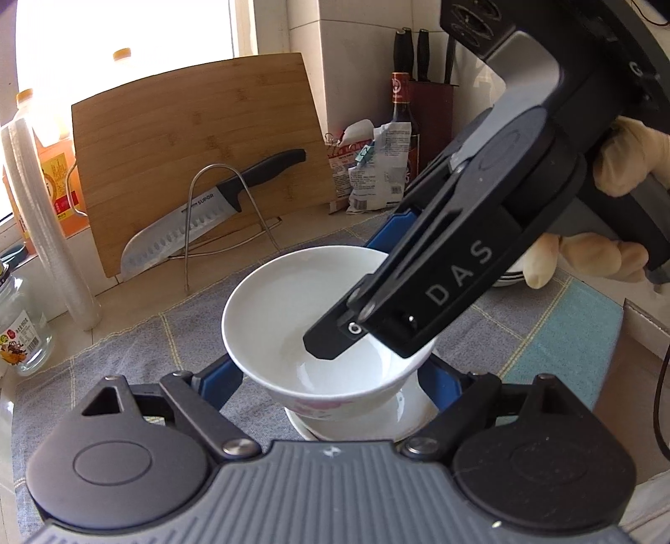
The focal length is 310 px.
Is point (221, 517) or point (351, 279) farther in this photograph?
point (351, 279)

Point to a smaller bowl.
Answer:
(359, 423)

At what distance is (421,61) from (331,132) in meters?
0.254

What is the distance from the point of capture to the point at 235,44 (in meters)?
0.482

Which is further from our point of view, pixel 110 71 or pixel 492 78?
pixel 492 78

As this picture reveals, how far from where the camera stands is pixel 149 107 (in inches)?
12.30

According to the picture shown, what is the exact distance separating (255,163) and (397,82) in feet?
0.946

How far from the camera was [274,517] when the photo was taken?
39 millimetres

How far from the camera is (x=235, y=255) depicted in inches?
17.49

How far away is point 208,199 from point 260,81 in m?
0.190

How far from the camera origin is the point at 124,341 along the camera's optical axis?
30.7 centimetres

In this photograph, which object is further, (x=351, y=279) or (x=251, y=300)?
(x=351, y=279)

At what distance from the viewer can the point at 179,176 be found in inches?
13.83

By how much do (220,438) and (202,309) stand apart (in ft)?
1.033

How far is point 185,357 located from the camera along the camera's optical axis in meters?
0.296

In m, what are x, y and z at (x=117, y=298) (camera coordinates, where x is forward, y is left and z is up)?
(0.385, 0.318, -0.026)

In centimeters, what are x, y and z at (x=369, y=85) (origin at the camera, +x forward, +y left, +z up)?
(52.7, -7.5, 38.3)

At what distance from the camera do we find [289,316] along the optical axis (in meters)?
0.190

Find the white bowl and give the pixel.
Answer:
(292, 317)
